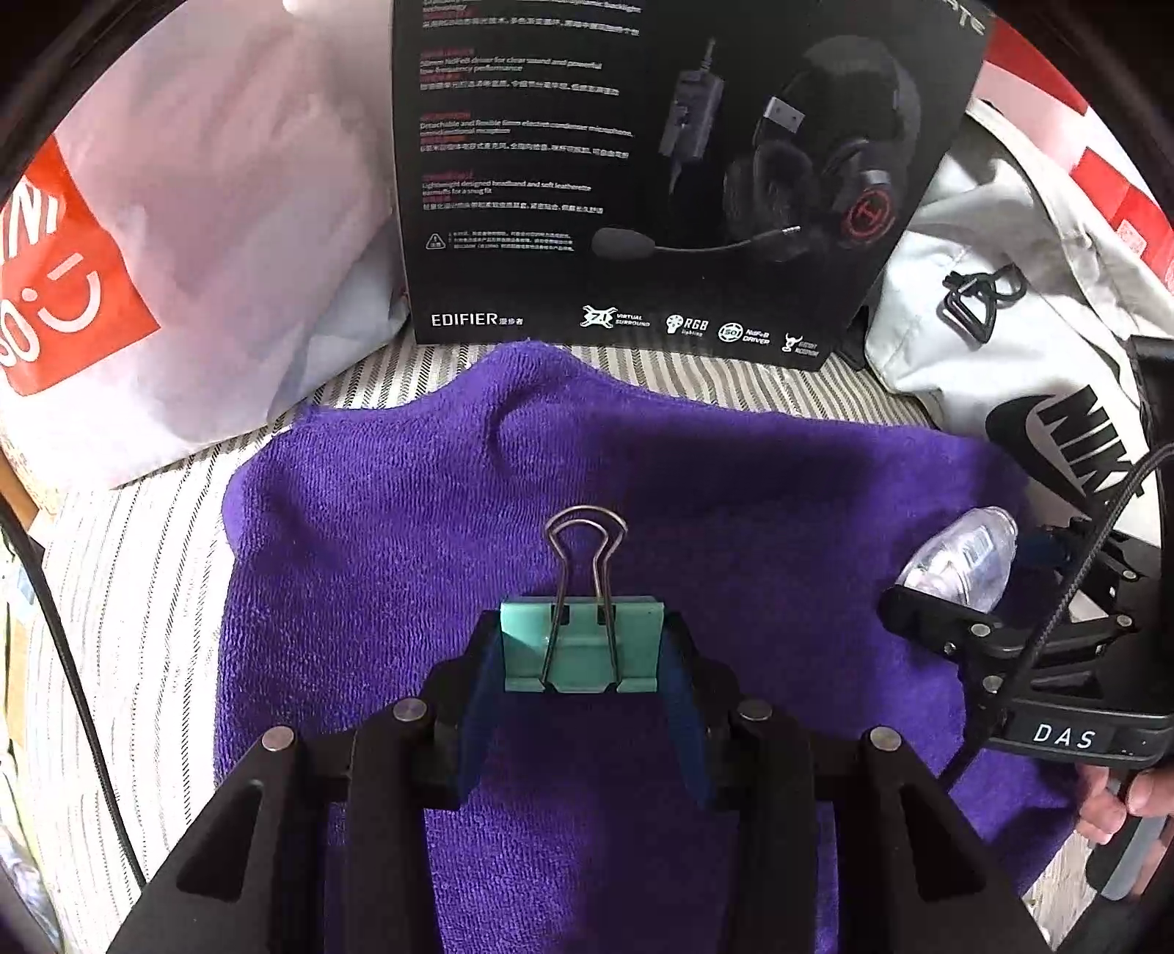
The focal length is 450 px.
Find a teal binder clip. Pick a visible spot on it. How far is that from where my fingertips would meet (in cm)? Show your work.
Where the fingertips would meet: pixel (579, 627), depth ≈ 13.1 cm
Teal binder clip: pixel (564, 643), depth ≈ 11.2 cm
Ahead = object depth − fingertip depth = 11.2 − 13.1 = -1.9 cm
Right of the fingertips ≈ -0.4 cm
Down from the fingertips ≈ 0.0 cm
Distance = √(ahead² + right² + down²) = √((-1.9)² + (-0.4)² + 0.0²) = 1.9 cm
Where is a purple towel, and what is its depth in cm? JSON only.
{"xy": [376, 528], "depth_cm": 11.8}
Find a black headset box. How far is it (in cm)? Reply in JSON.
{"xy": [706, 177], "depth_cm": 12.2}
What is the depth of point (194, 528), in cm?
13.0
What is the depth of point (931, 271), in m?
0.150
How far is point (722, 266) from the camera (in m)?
0.157
